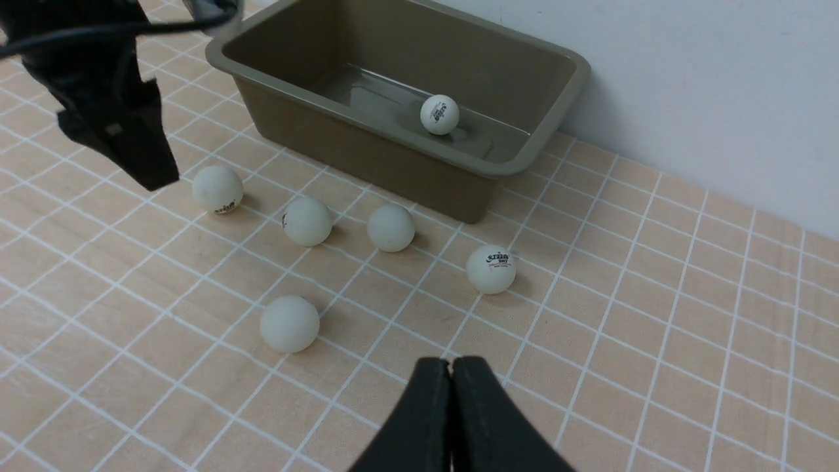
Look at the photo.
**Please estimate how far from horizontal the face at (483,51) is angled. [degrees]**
82

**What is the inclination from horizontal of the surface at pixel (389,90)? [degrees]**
2

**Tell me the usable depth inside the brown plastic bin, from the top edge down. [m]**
0.088

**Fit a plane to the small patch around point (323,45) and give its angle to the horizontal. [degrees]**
79

